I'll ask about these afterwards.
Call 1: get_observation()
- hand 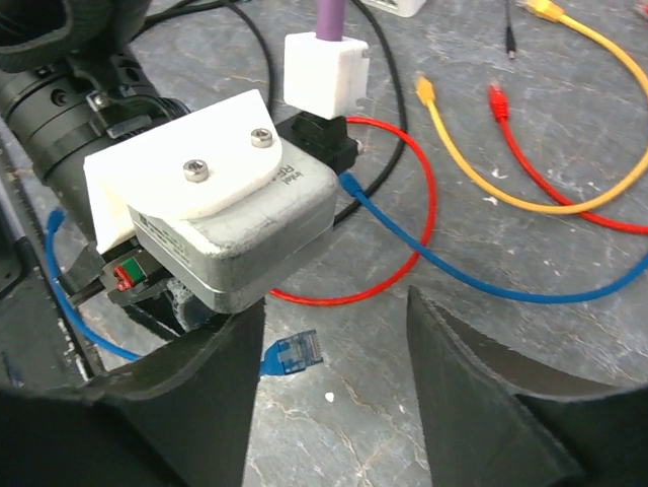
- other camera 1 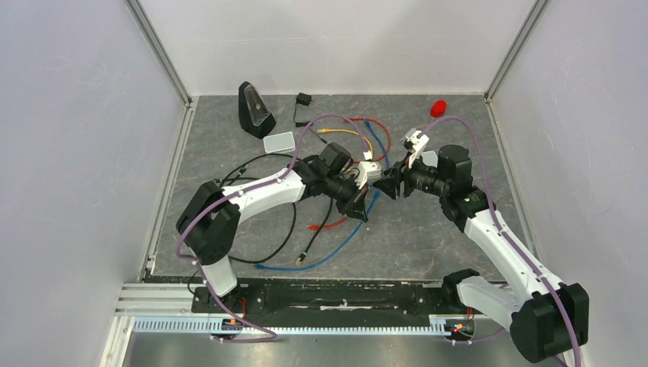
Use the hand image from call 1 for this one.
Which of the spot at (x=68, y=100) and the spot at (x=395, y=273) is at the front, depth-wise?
the spot at (x=68, y=100)

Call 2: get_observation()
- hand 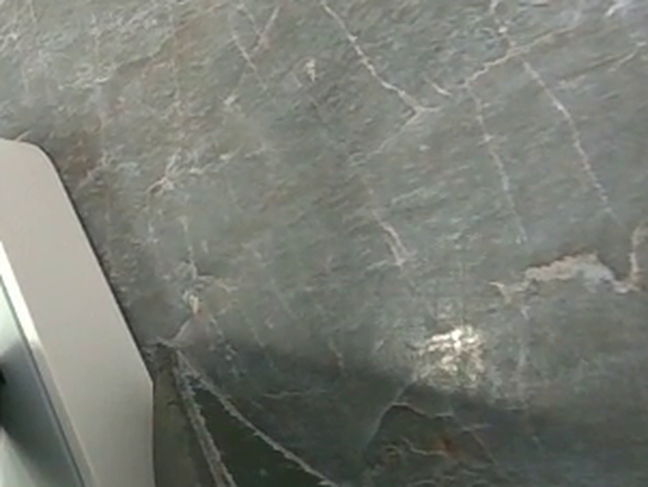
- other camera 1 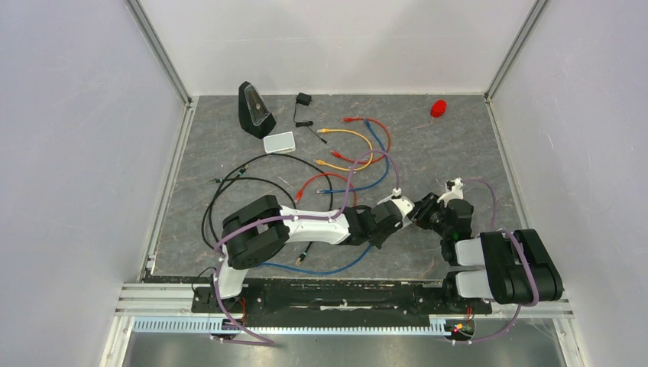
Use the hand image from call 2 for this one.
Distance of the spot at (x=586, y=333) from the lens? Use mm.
123 mm

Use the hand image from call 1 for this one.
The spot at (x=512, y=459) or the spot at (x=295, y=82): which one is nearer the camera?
the spot at (x=512, y=459)

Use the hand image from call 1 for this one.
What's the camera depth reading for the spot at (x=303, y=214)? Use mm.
104 mm

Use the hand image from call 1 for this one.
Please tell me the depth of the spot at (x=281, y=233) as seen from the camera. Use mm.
101 mm

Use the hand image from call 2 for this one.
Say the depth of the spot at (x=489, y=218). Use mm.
130 mm

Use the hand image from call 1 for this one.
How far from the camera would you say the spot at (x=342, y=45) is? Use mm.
108 mm

